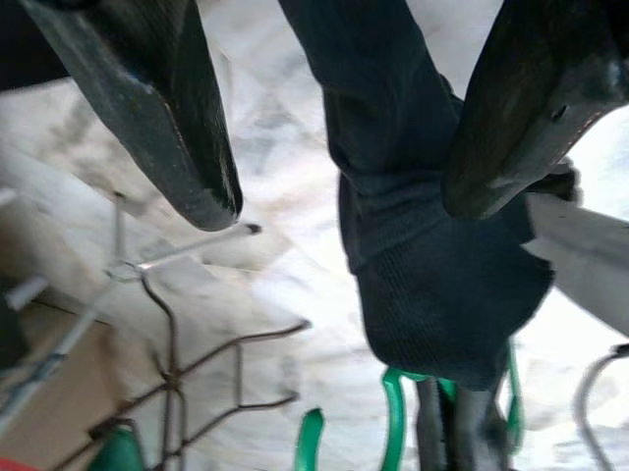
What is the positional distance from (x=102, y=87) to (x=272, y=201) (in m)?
0.983

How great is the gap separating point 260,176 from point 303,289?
36.6 centimetres

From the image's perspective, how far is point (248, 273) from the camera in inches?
46.69

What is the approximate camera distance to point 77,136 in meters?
1.073

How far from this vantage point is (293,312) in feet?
4.032

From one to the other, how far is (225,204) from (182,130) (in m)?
0.027

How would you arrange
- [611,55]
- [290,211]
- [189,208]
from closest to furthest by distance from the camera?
1. [611,55]
2. [189,208]
3. [290,211]

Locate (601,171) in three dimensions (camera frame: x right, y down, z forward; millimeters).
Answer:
(620, -155, 845)

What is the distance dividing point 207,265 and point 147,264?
282mm

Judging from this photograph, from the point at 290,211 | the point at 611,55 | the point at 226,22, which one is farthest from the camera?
the point at 290,211

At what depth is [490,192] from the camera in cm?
8.5

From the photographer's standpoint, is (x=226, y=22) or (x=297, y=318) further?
(x=297, y=318)

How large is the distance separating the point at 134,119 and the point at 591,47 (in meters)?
0.072

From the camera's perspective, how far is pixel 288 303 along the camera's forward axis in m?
1.216

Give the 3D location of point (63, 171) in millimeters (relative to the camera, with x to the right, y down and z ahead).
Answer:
(-742, -211, 1150)

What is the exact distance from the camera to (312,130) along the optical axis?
92.4 centimetres

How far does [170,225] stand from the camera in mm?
1159

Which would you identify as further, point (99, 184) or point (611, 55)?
point (99, 184)

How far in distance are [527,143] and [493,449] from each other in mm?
199

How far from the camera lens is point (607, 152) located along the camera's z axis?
82.4 cm

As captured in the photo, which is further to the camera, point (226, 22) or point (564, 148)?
point (226, 22)

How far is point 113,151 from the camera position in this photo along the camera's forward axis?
1.071 metres

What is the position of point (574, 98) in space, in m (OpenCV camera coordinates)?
(0.042, -0.023, 0.063)
